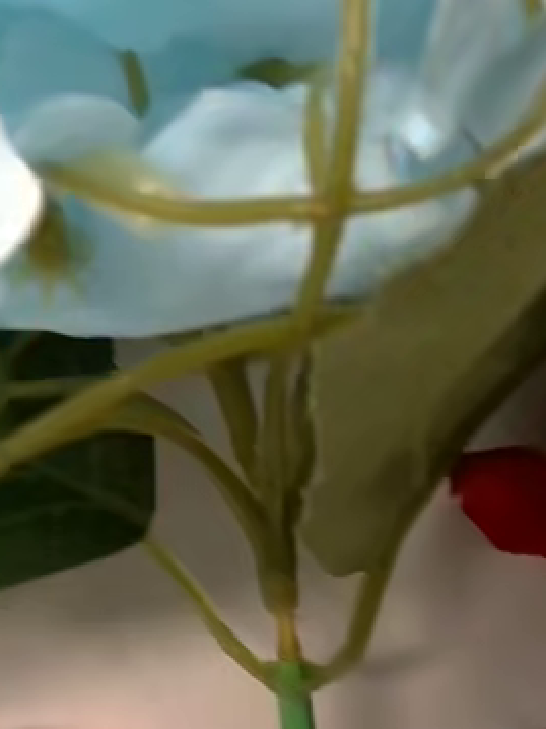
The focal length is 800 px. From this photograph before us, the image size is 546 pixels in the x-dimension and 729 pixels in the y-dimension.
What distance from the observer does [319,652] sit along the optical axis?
4.36 inches

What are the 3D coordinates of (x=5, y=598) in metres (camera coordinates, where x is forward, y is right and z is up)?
(0.109, -0.038, -0.033)

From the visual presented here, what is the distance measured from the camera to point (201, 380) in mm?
107

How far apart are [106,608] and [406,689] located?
4.3 cm

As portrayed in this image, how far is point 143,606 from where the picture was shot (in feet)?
0.360

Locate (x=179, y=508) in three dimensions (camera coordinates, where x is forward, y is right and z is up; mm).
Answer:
(110, -13, -20)

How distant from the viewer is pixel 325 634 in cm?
11.1

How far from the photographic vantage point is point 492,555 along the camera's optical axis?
11.1 centimetres

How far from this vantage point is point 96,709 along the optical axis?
0.360 ft

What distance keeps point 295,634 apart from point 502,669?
29 millimetres

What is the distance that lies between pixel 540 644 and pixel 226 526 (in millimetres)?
46

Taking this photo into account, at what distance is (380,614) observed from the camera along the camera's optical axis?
111 mm

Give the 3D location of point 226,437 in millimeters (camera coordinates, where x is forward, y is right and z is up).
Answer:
(108, -6, -10)

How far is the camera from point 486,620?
0.111 m

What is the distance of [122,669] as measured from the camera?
4.32 inches

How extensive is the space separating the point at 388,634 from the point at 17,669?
0.172 feet
